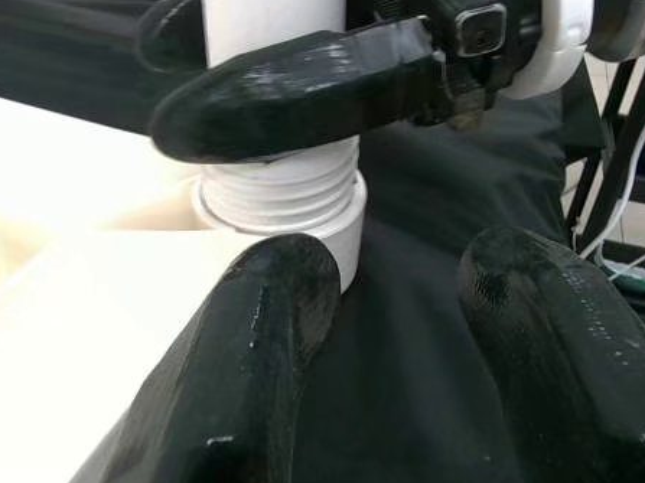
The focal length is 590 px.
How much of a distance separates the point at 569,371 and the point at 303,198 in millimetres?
112

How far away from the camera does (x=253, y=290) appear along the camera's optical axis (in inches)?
2.92

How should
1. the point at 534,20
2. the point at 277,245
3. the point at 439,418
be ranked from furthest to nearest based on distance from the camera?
the point at 439,418
the point at 534,20
the point at 277,245

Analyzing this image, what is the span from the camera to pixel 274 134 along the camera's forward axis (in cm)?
12.2

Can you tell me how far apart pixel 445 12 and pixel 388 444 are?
0.127 metres

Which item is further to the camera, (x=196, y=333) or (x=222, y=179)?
(x=222, y=179)

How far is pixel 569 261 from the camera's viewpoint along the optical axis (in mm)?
77

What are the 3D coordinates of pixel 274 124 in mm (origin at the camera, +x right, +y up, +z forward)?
(-10, 24, 120)

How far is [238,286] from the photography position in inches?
2.97

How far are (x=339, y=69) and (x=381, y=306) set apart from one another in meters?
0.119

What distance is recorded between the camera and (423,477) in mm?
175

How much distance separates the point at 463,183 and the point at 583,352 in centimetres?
22.2

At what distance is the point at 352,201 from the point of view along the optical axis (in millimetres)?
183

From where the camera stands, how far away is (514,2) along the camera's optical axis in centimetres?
13.4

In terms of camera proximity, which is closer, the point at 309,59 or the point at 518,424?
the point at 518,424

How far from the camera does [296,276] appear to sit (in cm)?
8.3

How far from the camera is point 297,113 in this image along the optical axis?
0.394 ft

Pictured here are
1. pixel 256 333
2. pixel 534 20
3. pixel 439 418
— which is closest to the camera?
pixel 256 333

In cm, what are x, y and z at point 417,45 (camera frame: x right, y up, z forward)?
(2.1, 4.4, 12.8)

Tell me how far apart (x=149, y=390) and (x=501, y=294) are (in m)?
0.048

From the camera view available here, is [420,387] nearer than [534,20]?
No

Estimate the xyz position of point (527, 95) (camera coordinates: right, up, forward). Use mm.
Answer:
(55, 39, 154)

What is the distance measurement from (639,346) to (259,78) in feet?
0.283
